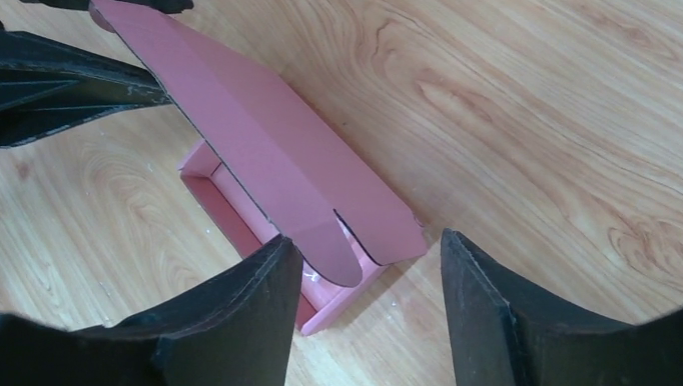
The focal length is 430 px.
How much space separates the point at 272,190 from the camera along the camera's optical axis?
0.15m

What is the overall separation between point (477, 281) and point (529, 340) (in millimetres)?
34

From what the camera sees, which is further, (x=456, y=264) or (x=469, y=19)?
(x=469, y=19)

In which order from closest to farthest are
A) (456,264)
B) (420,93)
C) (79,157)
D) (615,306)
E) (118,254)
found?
1. (456,264)
2. (615,306)
3. (420,93)
4. (118,254)
5. (79,157)

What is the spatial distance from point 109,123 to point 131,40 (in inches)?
7.55

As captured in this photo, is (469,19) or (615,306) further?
(469,19)

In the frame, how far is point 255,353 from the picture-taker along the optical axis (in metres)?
0.09

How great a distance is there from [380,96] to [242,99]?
3.91 inches

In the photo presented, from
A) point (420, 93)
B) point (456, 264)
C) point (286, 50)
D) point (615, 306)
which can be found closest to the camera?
point (456, 264)

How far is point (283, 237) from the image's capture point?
135 millimetres

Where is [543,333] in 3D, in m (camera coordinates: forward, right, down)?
(0.059, 0.029, 0.020)

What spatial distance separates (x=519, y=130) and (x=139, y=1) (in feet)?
0.62

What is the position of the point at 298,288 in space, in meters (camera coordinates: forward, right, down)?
(0.144, -0.014, 0.032)

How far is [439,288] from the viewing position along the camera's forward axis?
0.724 ft

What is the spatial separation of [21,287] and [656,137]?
42.2 centimetres

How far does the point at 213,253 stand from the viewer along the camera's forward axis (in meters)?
0.28

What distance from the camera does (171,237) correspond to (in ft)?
0.95

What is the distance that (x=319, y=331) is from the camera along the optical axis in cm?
24.1

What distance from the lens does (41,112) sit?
0.615 feet

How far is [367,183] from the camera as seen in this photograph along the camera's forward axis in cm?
21.1

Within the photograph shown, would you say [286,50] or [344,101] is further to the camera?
[286,50]

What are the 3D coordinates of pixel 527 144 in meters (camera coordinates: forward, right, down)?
(0.215, 0.096, -0.025)

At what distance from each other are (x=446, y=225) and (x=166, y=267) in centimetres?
18.2
